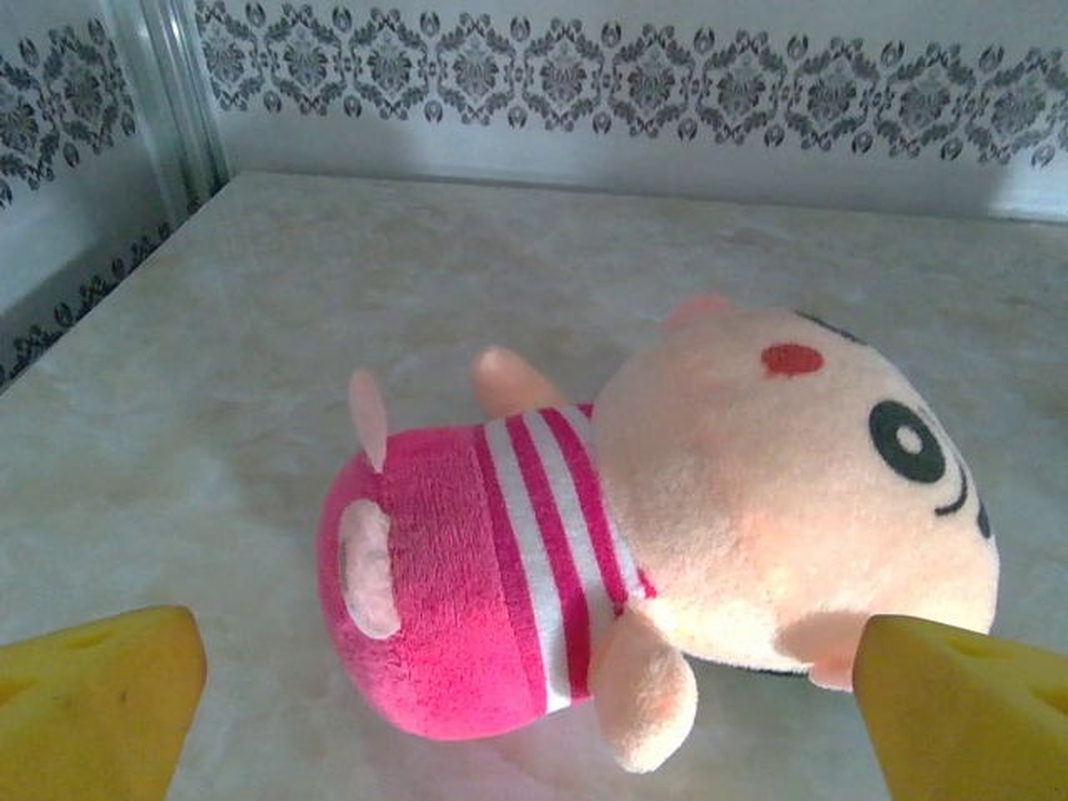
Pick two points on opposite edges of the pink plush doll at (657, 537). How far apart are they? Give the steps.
Physical size ≈ 16.2 cm
Edges: (323, 611), (967, 469)
Size in pixels = sqrt((967 - 323)^2 + (611 - 469)^2) = 659 px
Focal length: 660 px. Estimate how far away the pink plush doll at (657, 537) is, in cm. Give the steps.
Distance from the camera = focal length * physical size / size in pixels = 660 * 16.2 / 659 = 16.2 cm
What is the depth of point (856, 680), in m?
0.095
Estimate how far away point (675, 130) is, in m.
0.456
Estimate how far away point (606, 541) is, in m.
0.158
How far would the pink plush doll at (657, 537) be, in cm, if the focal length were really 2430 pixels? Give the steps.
Distance from the camera = focal length * physical size / size in pixels = 2430 * 16.2 / 659 = 59.7 cm
